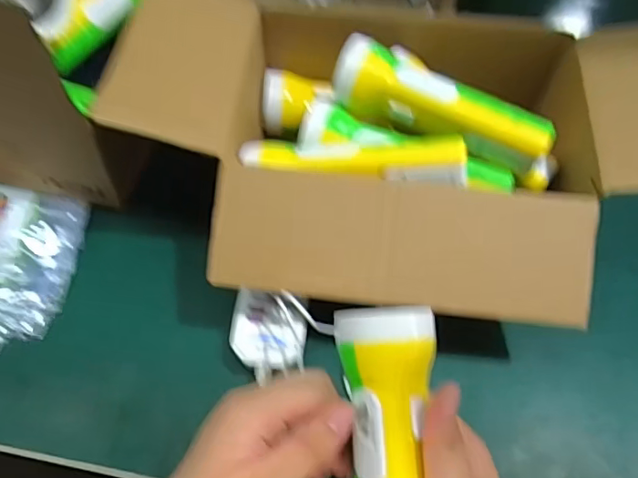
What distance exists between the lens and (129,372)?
1.348 feet

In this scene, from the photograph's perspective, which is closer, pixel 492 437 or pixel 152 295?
pixel 492 437

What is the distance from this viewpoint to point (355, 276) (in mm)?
360

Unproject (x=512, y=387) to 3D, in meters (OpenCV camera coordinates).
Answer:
(0.154, 0.118, 0.407)

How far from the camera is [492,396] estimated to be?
0.405m

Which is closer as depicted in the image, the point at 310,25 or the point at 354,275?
the point at 354,275

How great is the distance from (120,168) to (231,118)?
11.1cm

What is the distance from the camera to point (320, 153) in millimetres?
410

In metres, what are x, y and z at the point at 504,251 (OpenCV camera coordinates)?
(0.131, 0.009, 0.370)

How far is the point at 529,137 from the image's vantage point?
0.390 meters

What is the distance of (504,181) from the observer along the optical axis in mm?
404

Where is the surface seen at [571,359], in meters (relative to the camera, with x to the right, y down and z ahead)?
(0.205, 0.098, 0.418)

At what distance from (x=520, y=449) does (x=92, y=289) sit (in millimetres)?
365

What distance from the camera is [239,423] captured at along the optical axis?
0.248 meters

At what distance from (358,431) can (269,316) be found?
0.151 meters

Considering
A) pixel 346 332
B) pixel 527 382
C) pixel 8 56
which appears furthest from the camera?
pixel 527 382

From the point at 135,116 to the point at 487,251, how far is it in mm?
259

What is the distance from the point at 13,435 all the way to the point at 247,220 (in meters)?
0.238

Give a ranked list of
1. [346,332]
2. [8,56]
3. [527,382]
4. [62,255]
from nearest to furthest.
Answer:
[346,332] → [8,56] → [527,382] → [62,255]

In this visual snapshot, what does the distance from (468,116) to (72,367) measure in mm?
361

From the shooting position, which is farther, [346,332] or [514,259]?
[514,259]

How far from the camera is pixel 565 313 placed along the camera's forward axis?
35.5 cm

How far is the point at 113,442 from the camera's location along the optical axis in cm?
38.3
